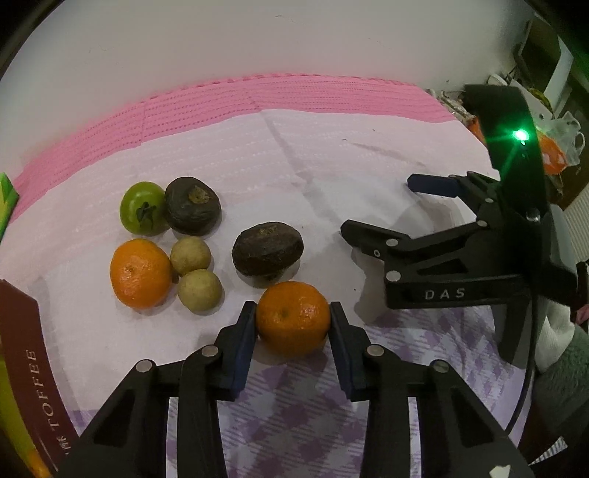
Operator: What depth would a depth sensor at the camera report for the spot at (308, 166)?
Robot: ~7.7 inches
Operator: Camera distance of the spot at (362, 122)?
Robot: ~10.3 inches
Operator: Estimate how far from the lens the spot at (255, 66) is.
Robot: ~11.4 inches
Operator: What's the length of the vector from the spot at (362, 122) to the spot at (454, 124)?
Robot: ~12.7 inches
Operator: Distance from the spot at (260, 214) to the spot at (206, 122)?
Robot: ~6.0 inches
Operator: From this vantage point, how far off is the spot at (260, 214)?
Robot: ~6.5 inches
